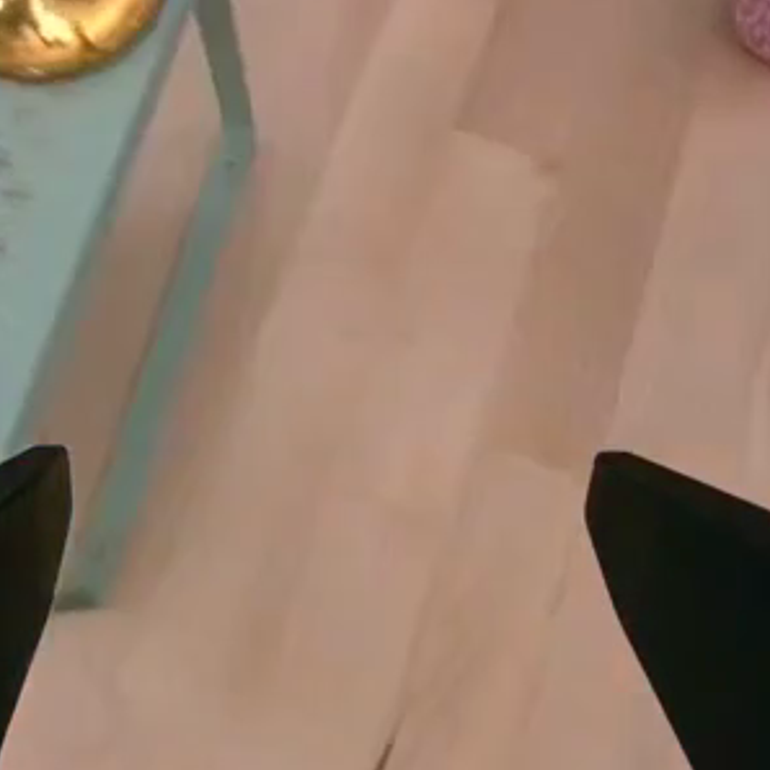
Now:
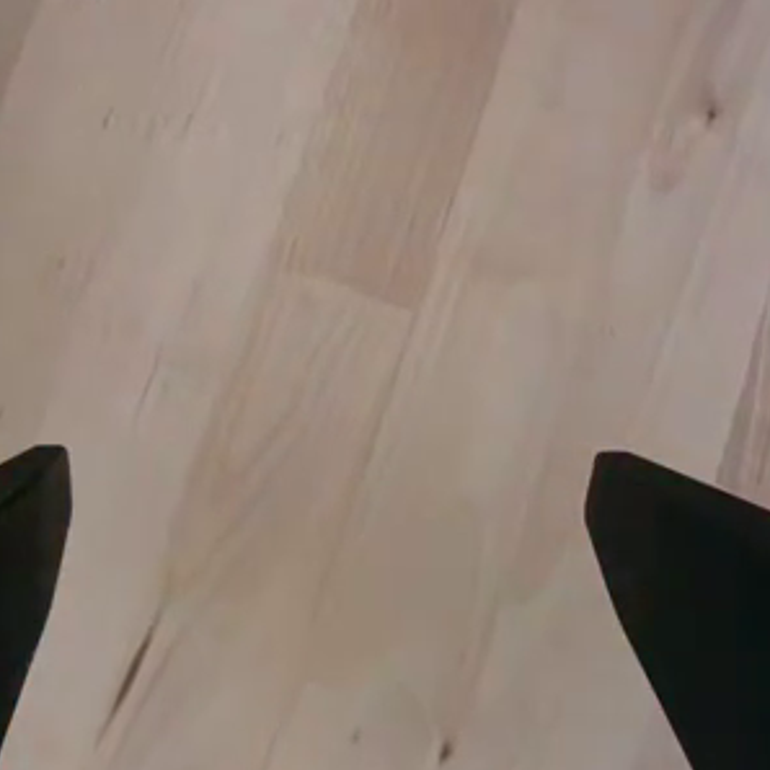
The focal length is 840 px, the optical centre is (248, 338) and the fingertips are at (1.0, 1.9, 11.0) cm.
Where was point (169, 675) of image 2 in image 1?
out of view
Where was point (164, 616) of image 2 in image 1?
[400, 730]
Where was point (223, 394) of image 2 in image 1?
[447, 542]
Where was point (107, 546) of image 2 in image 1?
[356, 665]
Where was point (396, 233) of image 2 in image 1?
[573, 424]
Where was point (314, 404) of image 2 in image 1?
[517, 552]
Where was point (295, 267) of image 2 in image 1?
[497, 449]
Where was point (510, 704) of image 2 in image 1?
out of view
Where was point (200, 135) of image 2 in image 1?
[417, 353]
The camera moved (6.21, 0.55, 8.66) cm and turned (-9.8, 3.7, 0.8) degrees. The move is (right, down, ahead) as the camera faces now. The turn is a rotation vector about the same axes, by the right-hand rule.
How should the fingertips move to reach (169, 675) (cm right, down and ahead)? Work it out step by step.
Match in image 1: out of view, so can't triangulate
Estimated depth ≈ 23.3 cm
Right of the camera = (x − centre x) × depth / focal length = (169 − 248) × 23.3 / 840 = -2.2 cm
Down from the camera = (y − centre y) × depth / focal length = (675 − 338) × 23.3 / 840 = 9.3 cm
Offset = (right, down, depth) − fingertips = (-2.2, 9.3, 23.3) − (1.0, 1.9, 11.0) = (-3.2, 7.4, 12.3) cm
Would the fingertips close on that exact spot? no
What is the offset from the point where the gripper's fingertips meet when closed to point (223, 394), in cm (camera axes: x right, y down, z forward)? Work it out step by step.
Match in image 1: (447, 542)
Lens distortion: small
With the camera's turn undone = (447, 542) rotated by (9.8, -3.7, -0.8) degrees = (388, 391)
Parallax in x = 388 − 223 = 165 px
Pixels from centre = 388 − 248 = 140 px
Depth = (focal length × move right − pixels from centre × move ahead) / parallax = (840 × 6.21 − 140 × 8.66) / 165 = (5216.4 − 1212.4) / 165 = 4004 / 165 = 24.3 cm
Right of the camera = (x − centre x) × depth / focal length = (223 − 248) × 24.3 / 840 = -0.7 cm
Down from the camera = (y − centre y) × depth / focal length = (394 − 338) × 24.3 / 840 = 1.6 cm
Offset = (right, down, depth) − fingertips = (-0.7, 1.6, 24.3) − (1.0, 1.9, 11.0) = (-1.7, -0.3, 13.3) cm
Would the fingertips close on that exact spot? no
